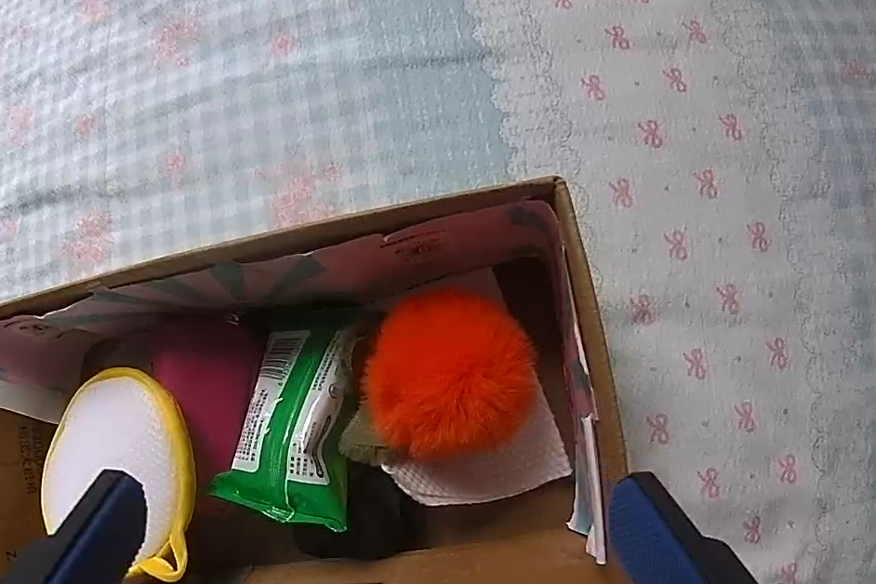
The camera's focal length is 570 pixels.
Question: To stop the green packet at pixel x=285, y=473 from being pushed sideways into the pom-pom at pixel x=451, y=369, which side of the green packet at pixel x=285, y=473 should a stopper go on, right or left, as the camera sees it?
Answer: Right.

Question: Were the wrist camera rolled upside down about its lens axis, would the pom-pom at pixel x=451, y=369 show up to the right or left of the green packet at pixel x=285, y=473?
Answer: Left.

